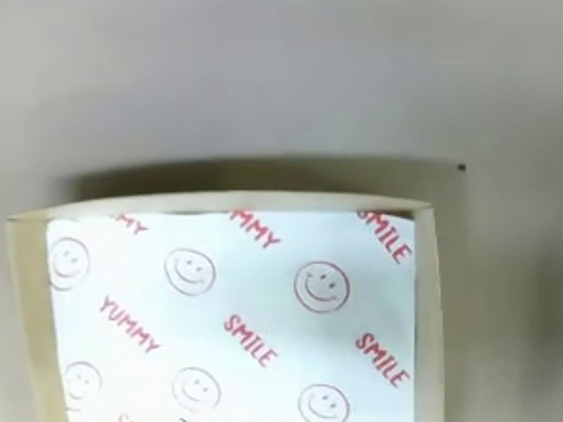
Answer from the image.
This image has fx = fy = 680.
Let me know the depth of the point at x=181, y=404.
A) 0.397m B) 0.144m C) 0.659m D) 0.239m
D) 0.239m
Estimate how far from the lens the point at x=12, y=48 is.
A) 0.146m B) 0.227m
B) 0.227m
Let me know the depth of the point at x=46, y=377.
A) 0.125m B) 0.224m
B) 0.224m
